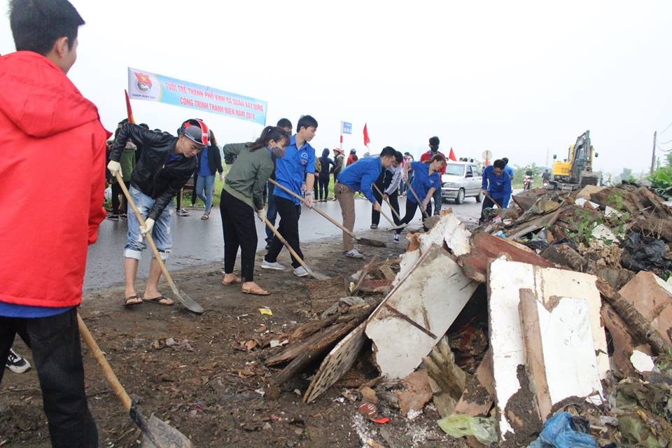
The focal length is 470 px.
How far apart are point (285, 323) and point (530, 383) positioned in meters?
2.22

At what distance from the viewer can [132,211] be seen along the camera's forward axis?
4.07m

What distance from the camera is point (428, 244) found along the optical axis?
3.94m

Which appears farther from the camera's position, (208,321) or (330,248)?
(330,248)

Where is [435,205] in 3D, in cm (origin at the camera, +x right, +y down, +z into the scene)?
(223, -42, 1059)

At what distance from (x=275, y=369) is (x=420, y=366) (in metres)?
0.97

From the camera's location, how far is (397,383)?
300 centimetres

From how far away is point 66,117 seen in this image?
5.10 feet

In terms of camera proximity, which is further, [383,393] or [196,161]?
[196,161]

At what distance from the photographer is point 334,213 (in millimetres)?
12242

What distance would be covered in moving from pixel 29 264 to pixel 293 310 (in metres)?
3.16

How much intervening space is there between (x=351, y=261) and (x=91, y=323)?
402 cm

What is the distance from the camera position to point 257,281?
5438mm

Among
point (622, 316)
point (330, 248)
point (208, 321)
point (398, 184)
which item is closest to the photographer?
point (622, 316)

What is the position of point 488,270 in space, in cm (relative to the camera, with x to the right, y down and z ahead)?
(95, 29, 294)

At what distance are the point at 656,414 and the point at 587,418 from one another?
1.49ft

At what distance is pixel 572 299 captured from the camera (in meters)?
2.90

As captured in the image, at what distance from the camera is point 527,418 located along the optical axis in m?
2.51

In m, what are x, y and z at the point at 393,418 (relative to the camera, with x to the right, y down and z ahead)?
(0.33, 1.12, 2.72)

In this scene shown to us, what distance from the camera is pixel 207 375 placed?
3.07 meters

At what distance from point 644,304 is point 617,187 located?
551 cm

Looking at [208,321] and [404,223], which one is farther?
[404,223]

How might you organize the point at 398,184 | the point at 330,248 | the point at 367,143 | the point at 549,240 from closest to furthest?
the point at 549,240 → the point at 330,248 → the point at 398,184 → the point at 367,143
